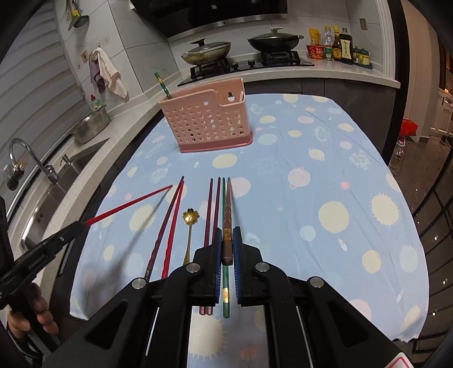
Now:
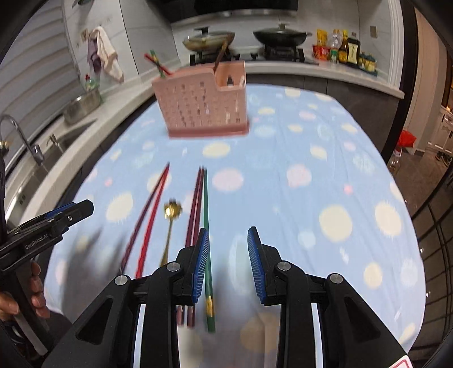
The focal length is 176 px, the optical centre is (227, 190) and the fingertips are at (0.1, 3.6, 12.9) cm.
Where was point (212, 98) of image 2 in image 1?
[216, 114]
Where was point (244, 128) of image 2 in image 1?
[248, 138]
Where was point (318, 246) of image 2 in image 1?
[318, 237]
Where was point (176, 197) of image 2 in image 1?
[193, 206]
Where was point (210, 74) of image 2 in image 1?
[212, 92]
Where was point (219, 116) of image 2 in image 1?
[224, 129]
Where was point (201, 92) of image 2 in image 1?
[206, 109]
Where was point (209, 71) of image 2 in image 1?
[210, 89]
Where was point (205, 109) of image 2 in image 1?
[211, 125]
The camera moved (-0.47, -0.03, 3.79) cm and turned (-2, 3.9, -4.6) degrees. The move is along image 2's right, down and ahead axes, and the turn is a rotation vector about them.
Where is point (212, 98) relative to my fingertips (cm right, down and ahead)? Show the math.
Same point in image 1: (216, 114)
Lens distortion: too large to triangulate
Estimated depth ≈ 29.0 cm
Right of the camera ≈ -2.8 cm
Down from the camera ≈ -16.8 cm
Offset = (right, down, depth) − fingertips = (-2.8, -16.8, 29.0) − (0.1, 3.6, 12.9) = (-2.9, -20.4, 16.1) cm
Between the fingers? no
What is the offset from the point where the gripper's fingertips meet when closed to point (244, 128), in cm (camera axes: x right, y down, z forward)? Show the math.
Same point in image 1: (248, 138)
Lens distortion: small
Without the rotation = (248, 138) rotated by (2, -3.9, 4.6) degrees = (240, 133)
Disparity in y = 133 − 128 = 5 px, too small to triangulate
Estimated depth ≈ 34.2 cm
Right of the camera ≈ 3.4 cm
Down from the camera ≈ -12.6 cm
Offset = (right, down, depth) − fingertips = (3.4, -12.6, 34.2) − (0.1, 3.6, 12.9) = (3.3, -16.2, 21.3) cm
Between the fingers? no
